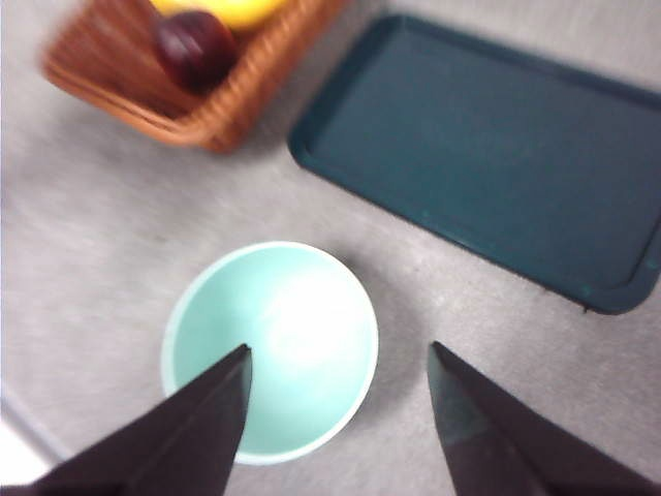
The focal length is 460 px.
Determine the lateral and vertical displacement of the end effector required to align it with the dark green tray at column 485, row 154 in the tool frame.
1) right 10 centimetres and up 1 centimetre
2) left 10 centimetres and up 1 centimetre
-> 1
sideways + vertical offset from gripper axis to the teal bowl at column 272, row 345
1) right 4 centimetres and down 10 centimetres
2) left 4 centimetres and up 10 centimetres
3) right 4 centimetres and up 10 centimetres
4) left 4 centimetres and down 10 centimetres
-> 4
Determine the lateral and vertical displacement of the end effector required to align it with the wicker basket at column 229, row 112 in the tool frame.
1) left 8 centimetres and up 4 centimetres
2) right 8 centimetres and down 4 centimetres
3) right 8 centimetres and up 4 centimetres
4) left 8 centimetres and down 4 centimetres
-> 1
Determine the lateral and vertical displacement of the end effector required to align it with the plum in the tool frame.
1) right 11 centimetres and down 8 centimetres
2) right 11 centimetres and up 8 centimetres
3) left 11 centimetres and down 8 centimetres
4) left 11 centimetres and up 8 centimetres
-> 4
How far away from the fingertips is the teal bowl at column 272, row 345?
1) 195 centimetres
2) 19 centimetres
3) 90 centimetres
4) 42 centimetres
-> 2
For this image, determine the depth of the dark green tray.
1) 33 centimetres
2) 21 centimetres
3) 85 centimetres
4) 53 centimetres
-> 1
